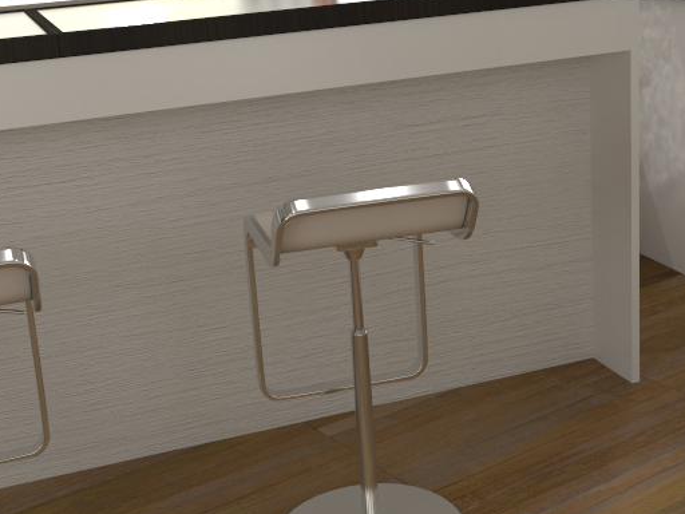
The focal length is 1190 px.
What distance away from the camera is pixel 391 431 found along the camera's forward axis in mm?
3163

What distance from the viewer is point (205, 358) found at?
10.2ft

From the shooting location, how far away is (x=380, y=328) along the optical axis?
326cm

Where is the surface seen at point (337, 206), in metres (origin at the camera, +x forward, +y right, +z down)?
(2.18, -0.01, -0.09)

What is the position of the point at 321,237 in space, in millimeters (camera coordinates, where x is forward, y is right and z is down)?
(2267, -40, -38)

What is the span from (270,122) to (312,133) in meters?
0.12

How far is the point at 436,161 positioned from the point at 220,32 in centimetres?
78

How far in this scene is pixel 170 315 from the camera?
3.04m

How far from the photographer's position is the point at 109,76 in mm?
2619

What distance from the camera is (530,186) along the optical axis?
330 centimetres

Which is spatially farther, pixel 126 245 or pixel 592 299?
pixel 592 299

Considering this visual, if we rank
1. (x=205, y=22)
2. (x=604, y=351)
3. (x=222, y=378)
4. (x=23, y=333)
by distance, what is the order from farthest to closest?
(x=604, y=351) > (x=222, y=378) > (x=23, y=333) > (x=205, y=22)

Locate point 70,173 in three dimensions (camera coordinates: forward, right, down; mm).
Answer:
(2855, -655, -202)

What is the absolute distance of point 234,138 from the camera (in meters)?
2.97

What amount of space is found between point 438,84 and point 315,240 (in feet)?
3.27

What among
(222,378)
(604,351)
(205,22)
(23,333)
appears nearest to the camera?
(205,22)

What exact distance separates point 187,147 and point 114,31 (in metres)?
0.43

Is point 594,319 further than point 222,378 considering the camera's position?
Yes

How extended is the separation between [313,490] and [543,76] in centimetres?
126

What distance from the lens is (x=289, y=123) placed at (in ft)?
9.87

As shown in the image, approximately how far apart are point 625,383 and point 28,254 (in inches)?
74.8

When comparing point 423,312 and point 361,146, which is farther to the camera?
point 361,146

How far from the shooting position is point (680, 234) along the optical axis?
413cm
